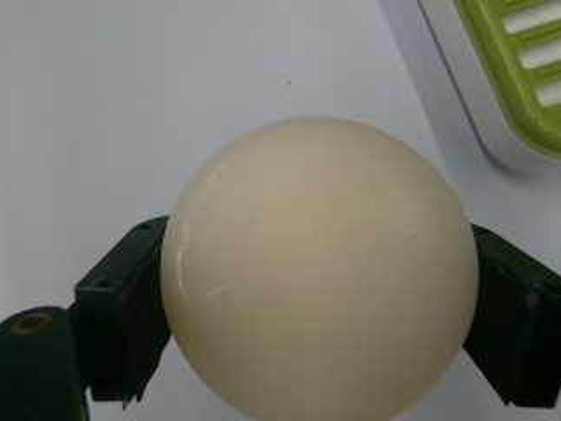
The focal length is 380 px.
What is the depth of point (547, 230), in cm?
15.1
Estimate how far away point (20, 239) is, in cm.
16.5
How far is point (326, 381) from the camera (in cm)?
7.2
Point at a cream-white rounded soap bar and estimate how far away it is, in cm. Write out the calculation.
Pixel: (319, 253)
Endpoints: (162, 269), (475, 269)
Size in pixels = 475 - 162 = 313 px
Actual size ≈ 6.3 cm
Distance = focal length * actual size / size in pixels = 380 * 6.3 / 313 = 7.6 cm
